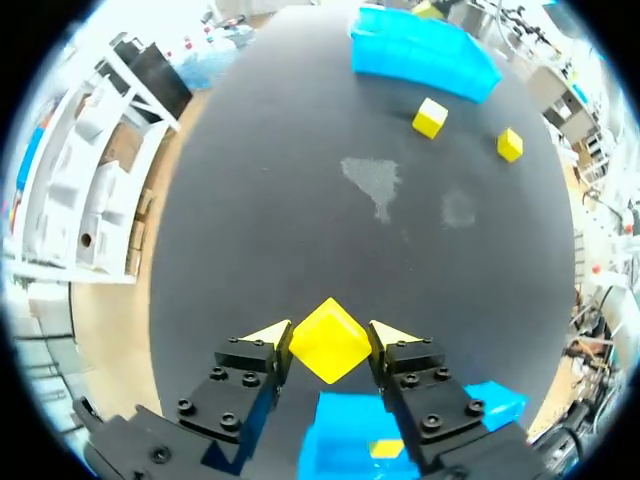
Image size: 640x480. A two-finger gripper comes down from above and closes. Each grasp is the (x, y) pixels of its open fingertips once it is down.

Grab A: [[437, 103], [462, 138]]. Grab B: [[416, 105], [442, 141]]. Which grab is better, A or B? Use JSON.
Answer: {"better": "B", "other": "misses"}

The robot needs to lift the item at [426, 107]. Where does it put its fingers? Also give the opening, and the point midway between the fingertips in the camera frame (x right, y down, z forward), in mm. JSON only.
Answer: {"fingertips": [[408, 111], [445, 133]], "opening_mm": 53, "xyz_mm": [120, -149, 205]}

